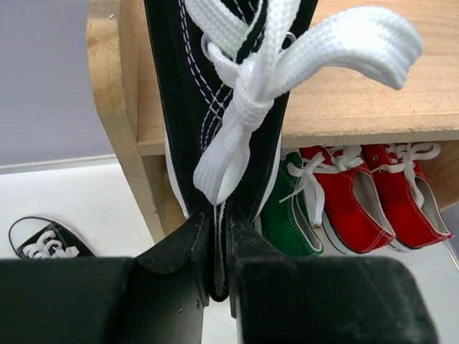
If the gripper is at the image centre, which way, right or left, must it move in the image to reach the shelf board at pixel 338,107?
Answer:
Right
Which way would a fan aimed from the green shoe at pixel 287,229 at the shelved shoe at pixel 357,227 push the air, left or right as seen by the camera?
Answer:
Right
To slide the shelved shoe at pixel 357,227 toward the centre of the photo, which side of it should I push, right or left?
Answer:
Right
